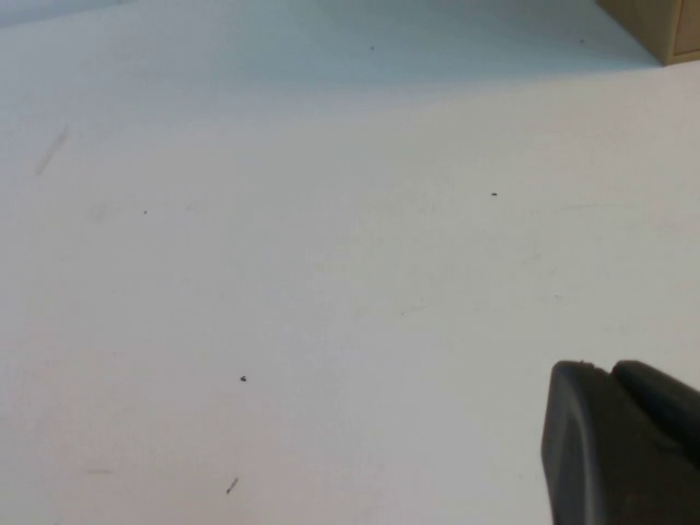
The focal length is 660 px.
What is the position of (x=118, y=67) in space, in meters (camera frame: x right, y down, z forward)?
(-0.168, -0.153, 0.500)

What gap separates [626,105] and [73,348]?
308 millimetres

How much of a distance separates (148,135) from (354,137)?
0.443ft

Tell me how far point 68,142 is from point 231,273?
0.618ft

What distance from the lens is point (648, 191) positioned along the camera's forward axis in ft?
1.01

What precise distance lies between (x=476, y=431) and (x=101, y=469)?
0.452 feet

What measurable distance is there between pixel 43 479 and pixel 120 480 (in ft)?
0.10

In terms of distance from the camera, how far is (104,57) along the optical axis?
51.8 centimetres

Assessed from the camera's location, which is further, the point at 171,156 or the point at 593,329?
the point at 171,156

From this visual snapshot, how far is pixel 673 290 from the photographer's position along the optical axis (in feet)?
0.86

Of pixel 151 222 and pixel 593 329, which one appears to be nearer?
pixel 593 329

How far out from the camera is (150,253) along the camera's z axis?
333mm

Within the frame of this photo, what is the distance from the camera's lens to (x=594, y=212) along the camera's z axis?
0.993 feet

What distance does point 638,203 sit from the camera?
303mm

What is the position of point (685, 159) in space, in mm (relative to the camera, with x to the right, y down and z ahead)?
(166, -54, 323)

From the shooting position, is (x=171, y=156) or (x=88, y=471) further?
(x=171, y=156)

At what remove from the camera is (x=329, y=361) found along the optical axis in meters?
0.27

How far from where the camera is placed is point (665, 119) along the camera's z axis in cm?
34.9

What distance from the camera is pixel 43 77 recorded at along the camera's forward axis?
19.96 inches

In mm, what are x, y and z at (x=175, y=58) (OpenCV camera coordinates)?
(-124, -159, 497)

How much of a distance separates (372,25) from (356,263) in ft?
0.85
